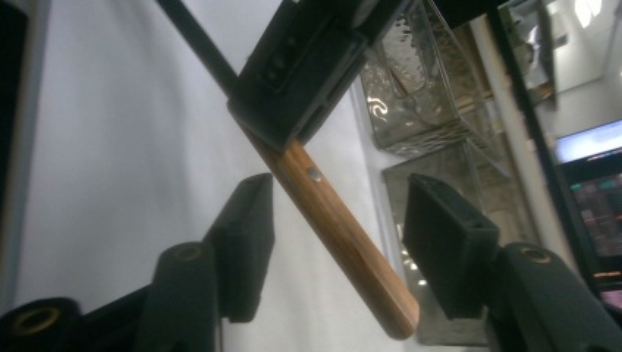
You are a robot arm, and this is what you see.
The surface at (530, 123) has a depth from the camera of 1016 mm.
The range from the camera to the surface at (150, 275) is 112 mm.
The actual distance between the surface at (28, 214) and the surface at (150, 275) is close to 40 mm.
When the surface at (245, 258) and the surface at (28, 214) are compared by camera distance, the farther is the surface at (28, 214).
